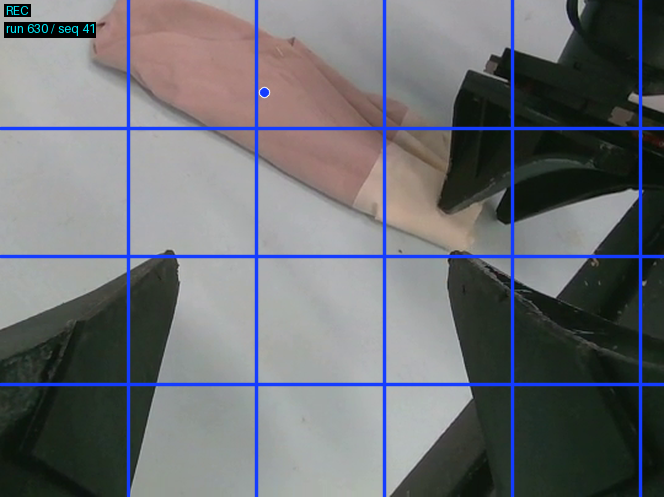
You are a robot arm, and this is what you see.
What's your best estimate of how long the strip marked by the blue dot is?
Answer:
About 290mm
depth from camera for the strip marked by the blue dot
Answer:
About 320mm
